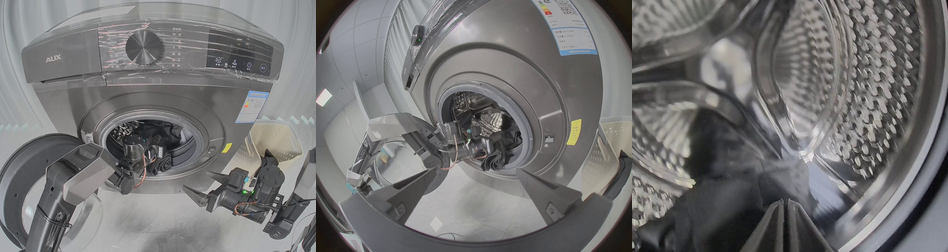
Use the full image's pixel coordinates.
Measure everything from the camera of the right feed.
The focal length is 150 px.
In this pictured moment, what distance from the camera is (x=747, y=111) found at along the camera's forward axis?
0.23 meters

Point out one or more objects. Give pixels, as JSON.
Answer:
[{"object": "dark garment", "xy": [720, 213]}]

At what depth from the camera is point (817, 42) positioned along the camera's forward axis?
323 millimetres

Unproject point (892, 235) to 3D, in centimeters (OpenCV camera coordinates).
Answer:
(8.7, 9.2, 9.1)

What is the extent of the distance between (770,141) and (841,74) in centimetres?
21.1

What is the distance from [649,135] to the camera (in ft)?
0.64

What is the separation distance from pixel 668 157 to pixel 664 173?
1.42 inches

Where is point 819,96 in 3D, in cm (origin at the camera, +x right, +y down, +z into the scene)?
(7.1, -7.2, 35.1)

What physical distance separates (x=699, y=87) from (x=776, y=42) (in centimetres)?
13.7

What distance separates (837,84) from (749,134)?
0.723 ft

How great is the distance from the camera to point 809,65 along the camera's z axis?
34.8 cm

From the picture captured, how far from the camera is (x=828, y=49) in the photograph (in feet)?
1.02

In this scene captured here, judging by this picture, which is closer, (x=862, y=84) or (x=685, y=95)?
(x=685, y=95)

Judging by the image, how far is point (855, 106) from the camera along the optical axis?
0.937 ft

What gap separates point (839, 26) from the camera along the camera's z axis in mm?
260

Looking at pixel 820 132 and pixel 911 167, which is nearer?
pixel 911 167

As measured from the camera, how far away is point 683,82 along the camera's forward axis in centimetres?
18.0

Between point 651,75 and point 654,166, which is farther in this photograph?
point 654,166
